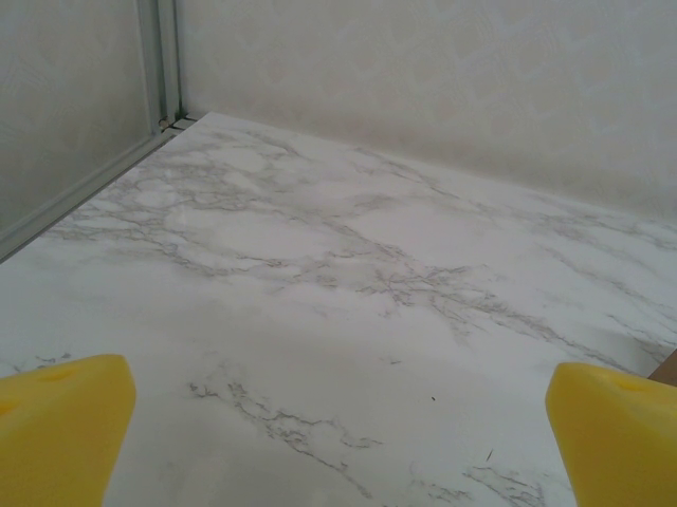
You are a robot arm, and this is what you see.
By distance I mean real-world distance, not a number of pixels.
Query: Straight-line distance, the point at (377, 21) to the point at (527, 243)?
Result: 26.1 centimetres
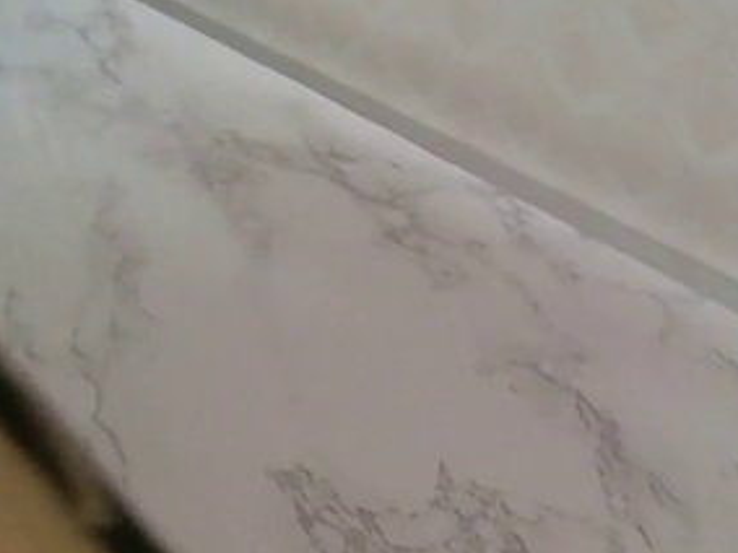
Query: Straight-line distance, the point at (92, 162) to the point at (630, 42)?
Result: 25.0 centimetres
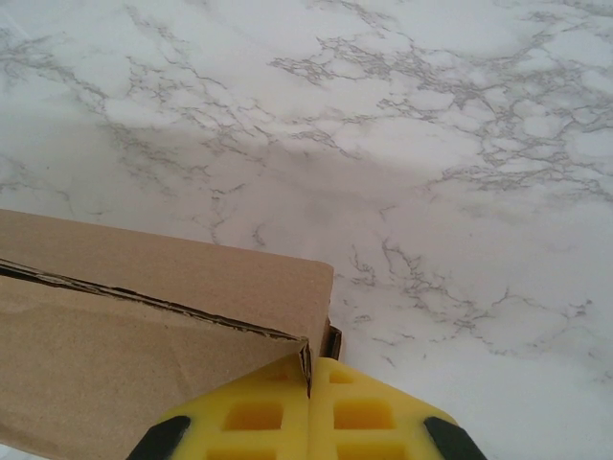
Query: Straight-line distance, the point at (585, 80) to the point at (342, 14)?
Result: 23.5 centimetres
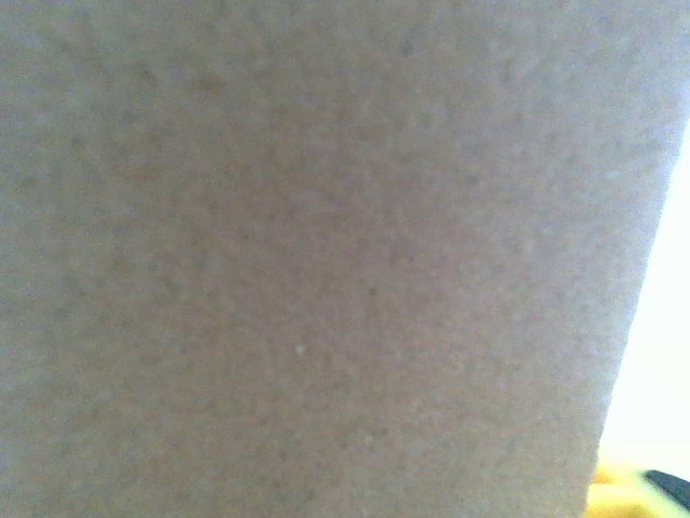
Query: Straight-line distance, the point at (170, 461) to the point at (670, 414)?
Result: 20.4 centimetres
